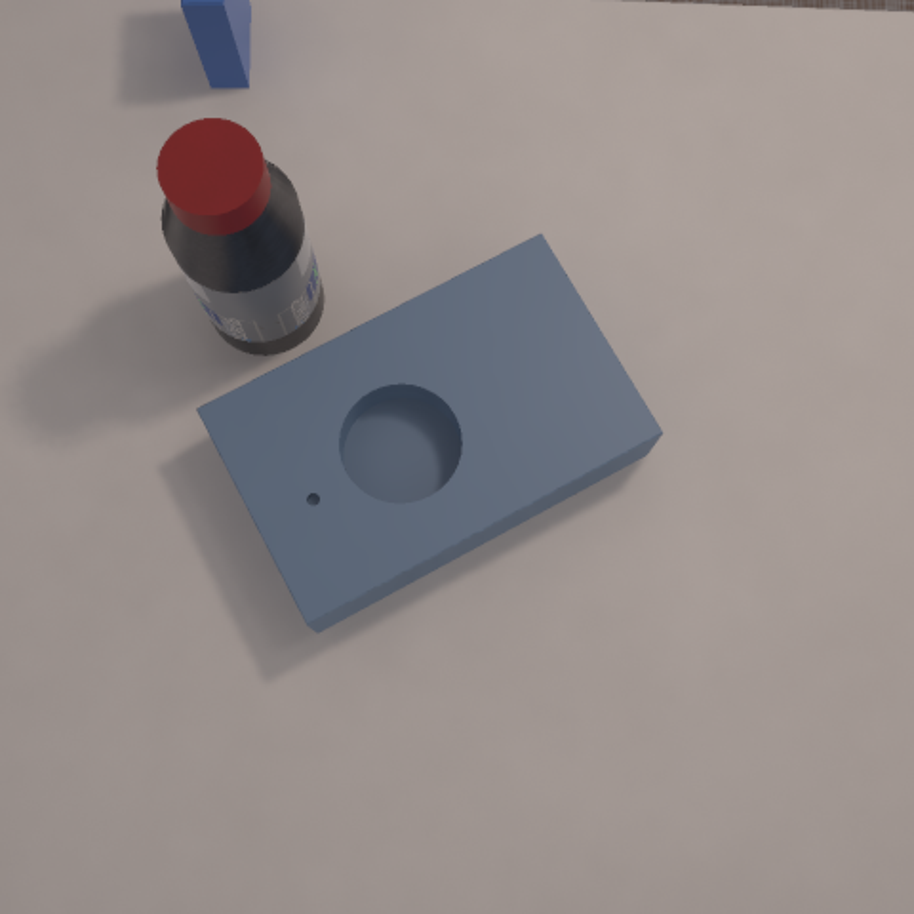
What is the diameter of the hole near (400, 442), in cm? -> 4.0 cm
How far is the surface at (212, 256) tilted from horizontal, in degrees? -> 68°
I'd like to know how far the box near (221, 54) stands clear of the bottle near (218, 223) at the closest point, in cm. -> 6.5 cm
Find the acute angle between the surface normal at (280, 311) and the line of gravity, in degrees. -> 90°
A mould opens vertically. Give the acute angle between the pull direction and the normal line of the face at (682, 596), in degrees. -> 0°
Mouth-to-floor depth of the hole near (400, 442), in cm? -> 1.7 cm
